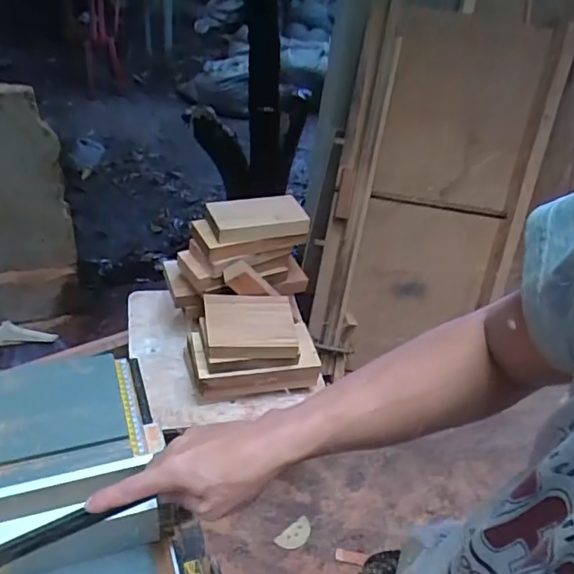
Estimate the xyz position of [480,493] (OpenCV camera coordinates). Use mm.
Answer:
(632, 680, 1742)

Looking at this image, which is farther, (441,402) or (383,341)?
(383,341)

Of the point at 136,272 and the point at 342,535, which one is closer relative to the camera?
the point at 342,535

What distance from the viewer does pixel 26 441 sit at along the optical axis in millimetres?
647

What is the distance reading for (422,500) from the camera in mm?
1698

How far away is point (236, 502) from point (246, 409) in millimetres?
940

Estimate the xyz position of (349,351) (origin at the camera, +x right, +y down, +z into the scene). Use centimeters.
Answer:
(22.6, 24.2, 194.7)

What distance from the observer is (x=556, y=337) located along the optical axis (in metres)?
0.350

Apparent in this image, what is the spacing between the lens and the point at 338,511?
1.627 m

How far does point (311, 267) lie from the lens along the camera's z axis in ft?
6.468

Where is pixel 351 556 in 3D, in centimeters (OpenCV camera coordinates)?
(18.4, 77.8, 149.1)

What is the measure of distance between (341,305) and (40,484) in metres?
1.459

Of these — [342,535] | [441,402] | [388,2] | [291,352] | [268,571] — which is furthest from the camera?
[388,2]

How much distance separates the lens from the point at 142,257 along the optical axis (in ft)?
9.439

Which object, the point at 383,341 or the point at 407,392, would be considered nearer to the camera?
the point at 407,392

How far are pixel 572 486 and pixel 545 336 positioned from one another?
0.382ft

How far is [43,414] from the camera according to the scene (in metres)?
0.673

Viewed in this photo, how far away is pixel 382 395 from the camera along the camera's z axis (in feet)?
1.453

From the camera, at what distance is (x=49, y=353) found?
1940mm

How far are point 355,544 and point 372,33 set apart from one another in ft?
5.198

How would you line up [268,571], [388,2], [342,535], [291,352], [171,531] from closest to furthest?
1. [171,531]
2. [291,352]
3. [268,571]
4. [342,535]
5. [388,2]

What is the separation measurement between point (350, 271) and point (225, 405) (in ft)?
2.690

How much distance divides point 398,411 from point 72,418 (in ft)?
1.488
